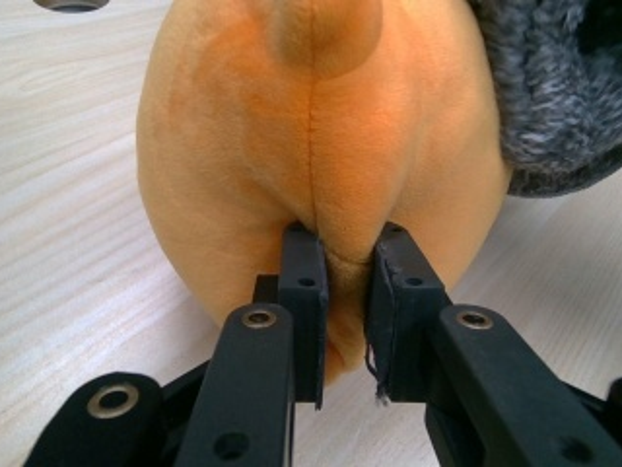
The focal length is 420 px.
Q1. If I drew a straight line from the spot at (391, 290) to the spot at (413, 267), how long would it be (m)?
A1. 0.008 metres

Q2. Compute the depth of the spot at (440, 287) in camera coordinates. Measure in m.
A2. 0.075 metres

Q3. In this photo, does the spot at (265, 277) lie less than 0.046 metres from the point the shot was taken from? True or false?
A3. false

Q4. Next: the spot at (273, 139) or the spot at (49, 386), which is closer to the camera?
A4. the spot at (273, 139)

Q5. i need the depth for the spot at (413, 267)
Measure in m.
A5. 0.081 metres

